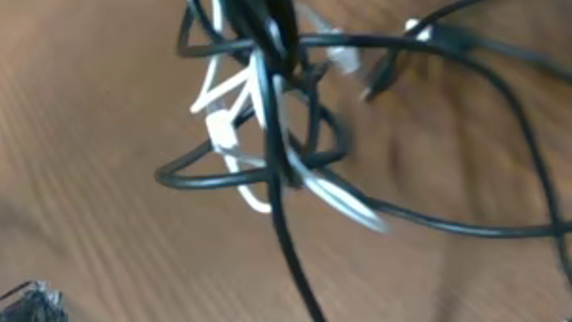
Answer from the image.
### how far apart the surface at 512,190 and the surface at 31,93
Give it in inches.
roughly 13.3 in

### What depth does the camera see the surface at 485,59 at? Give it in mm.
roughly 319 mm

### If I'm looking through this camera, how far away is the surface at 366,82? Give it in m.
roughly 0.341 m

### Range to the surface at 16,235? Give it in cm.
roughly 38.3 cm

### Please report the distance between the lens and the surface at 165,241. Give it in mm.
roughly 339 mm

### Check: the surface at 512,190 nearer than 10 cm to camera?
no

